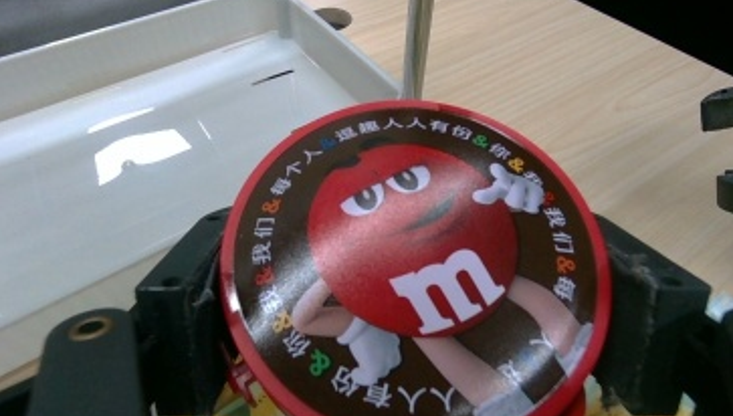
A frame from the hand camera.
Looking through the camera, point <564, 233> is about 79 mm away.
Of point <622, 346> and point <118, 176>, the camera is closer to point <622, 346>.
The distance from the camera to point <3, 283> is 222 mm.
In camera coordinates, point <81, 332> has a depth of 64 mm.
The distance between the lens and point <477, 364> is 67 mm.
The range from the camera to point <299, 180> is 84 mm.
